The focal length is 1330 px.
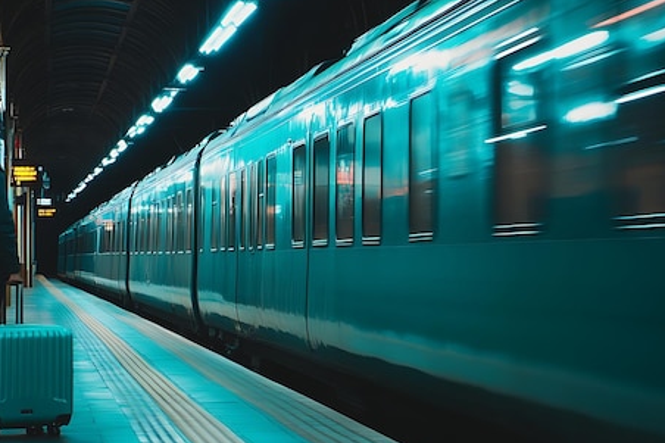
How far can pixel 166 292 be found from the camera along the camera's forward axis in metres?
23.3

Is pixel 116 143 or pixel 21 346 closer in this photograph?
pixel 21 346

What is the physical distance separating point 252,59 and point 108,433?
74.4 ft

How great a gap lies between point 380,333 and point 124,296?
23584mm

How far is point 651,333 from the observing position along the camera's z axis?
5647 millimetres

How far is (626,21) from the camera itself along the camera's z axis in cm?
604

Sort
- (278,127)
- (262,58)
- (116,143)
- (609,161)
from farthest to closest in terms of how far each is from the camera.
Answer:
(116,143) > (262,58) > (278,127) > (609,161)

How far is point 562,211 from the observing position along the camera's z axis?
661 centimetres

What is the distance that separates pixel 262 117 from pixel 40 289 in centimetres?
3159

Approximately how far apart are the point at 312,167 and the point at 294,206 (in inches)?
28.5

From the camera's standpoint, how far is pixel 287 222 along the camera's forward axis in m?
13.0

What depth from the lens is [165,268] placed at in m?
23.7

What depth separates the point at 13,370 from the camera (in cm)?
789

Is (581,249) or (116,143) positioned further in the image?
(116,143)

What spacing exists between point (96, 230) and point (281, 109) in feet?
95.9

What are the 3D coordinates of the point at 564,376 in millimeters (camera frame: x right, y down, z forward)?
(1133, 756, 6532)

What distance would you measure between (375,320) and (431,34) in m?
2.20

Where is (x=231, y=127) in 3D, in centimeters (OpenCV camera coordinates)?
(-137, -128, 1808)

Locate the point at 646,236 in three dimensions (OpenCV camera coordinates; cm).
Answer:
(134, 6, 572)

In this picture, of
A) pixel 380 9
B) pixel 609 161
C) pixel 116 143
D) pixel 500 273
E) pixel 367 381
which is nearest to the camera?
pixel 609 161

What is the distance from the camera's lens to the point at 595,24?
637 centimetres

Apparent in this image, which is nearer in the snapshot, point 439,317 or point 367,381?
point 439,317

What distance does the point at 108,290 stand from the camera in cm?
3816
